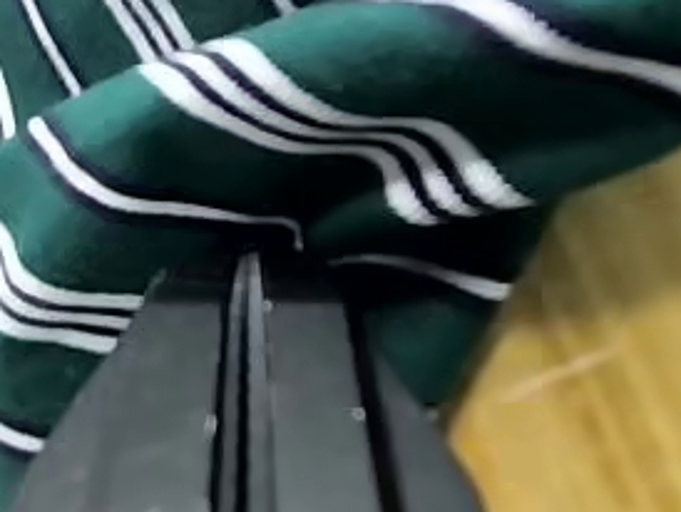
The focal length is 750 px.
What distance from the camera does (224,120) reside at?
0.260 ft

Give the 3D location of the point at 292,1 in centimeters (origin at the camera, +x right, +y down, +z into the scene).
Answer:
(-0.6, -3.4, 9.6)

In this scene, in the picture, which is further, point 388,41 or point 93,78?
point 93,78

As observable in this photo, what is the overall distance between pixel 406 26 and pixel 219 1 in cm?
3.8

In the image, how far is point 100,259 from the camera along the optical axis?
0.304 ft

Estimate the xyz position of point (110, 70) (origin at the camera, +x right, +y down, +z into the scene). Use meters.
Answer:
(-0.035, -0.028, 0.109)

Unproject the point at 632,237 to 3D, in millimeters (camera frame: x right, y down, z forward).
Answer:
(33, -3, 92)

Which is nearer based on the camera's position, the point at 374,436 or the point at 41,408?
the point at 374,436

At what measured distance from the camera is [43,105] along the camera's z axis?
118mm

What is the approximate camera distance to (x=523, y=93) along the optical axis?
0.234 feet

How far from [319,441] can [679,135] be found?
0.160ft

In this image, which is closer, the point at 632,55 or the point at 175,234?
the point at 632,55

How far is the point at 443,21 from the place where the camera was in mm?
70

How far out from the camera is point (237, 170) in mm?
84

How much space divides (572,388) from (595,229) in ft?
0.063

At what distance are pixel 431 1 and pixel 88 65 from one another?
0.206ft

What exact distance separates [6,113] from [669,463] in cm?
10.9

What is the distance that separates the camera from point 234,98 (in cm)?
7.7

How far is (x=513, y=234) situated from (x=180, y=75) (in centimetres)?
4.1

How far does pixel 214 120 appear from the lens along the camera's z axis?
0.079 metres

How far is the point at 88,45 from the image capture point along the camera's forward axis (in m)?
0.110
